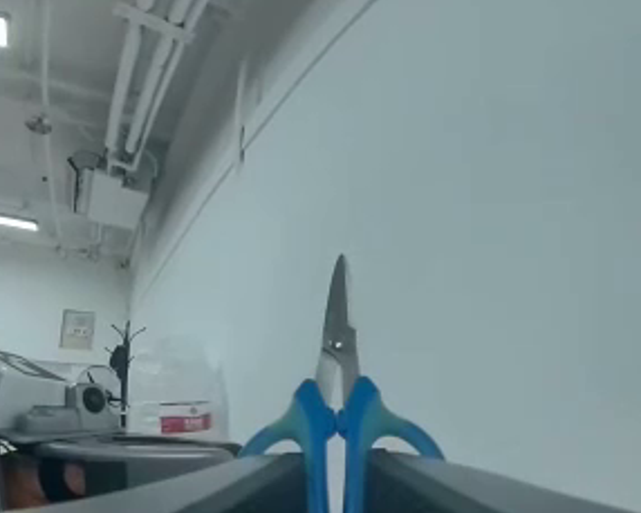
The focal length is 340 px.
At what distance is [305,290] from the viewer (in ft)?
2.62

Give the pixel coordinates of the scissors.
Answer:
(335,444)

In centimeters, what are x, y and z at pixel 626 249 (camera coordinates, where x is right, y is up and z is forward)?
(33.9, 1.5, 30.0)

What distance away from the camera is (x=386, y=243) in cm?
61.4

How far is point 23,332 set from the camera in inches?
157.41

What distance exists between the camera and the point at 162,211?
306.6cm

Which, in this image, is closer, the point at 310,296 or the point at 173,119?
the point at 310,296

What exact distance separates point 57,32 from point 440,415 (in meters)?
3.04

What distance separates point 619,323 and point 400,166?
44.4 cm

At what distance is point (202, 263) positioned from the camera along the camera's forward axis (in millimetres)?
1580

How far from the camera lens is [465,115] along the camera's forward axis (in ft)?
1.70

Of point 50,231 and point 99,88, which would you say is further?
point 50,231

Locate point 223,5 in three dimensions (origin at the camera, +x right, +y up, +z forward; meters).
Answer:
(-0.615, 1.598, 1.875)

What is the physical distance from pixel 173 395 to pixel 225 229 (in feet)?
2.23

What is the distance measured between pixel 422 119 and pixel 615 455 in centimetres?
58.9

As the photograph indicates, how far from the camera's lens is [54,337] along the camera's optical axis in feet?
13.93

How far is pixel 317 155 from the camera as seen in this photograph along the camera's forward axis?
877 millimetres

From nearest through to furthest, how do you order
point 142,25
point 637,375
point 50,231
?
point 637,375
point 142,25
point 50,231
